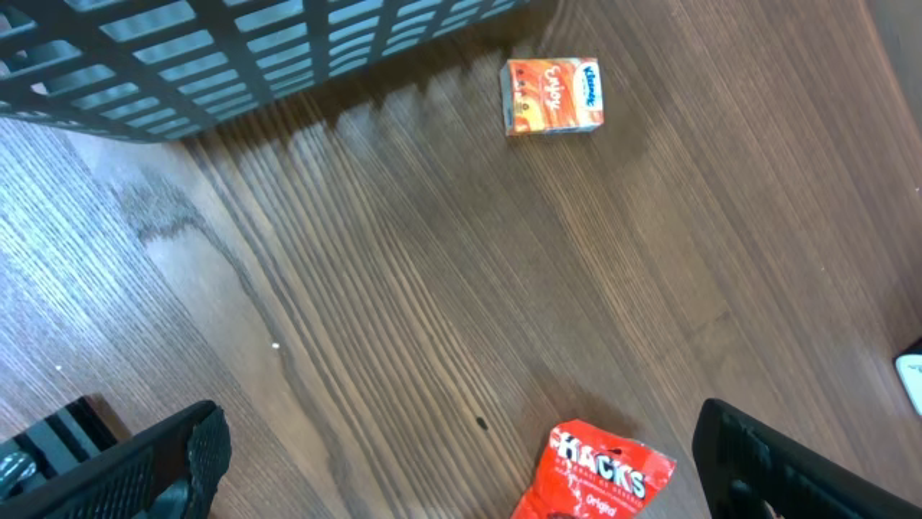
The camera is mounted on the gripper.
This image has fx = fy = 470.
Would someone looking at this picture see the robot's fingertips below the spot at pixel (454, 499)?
no
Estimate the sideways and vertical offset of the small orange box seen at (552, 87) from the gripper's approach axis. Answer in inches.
2.6 inches to the right and 1.4 inches up
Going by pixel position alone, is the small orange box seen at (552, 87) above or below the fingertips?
above
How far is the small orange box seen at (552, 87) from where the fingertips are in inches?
about 12.1 inches
